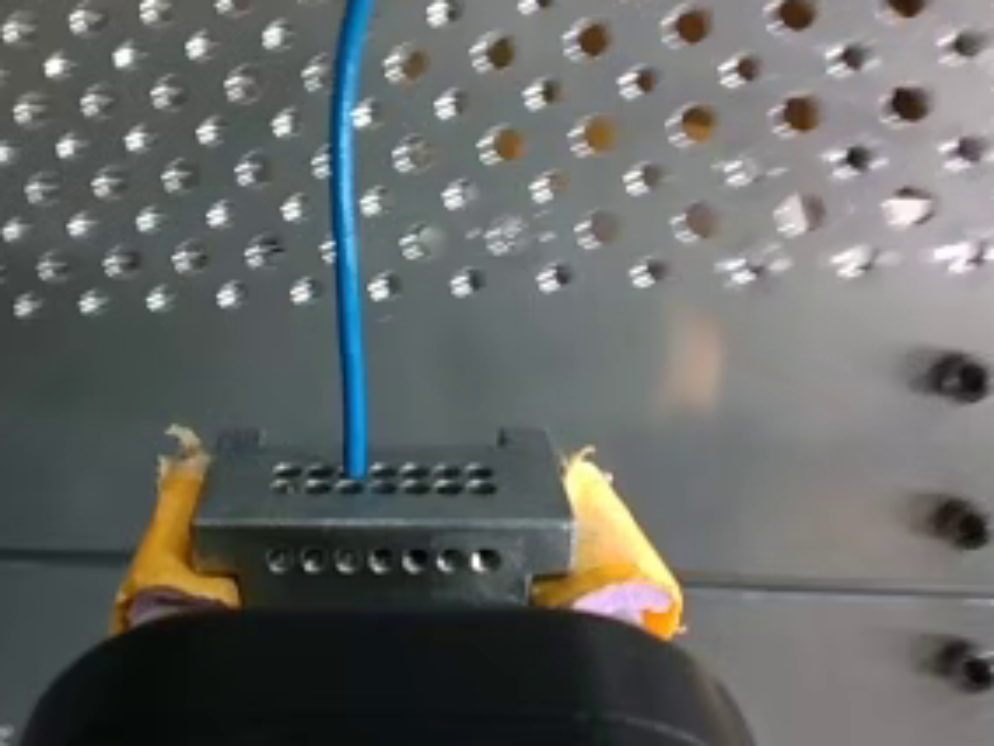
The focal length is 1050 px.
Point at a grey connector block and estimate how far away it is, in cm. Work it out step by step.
Location: (435, 534)
Edge pixels: (197, 520), (572, 520)
Span in pixels = 572 - 197 = 375 px
Real span ~ 3.8 cm
Depth = focal length * real span / span in pixels = 1050 * 3.8 / 375 = 10.6 cm
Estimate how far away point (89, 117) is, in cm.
26.4
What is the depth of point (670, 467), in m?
0.231
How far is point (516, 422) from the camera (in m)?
0.241
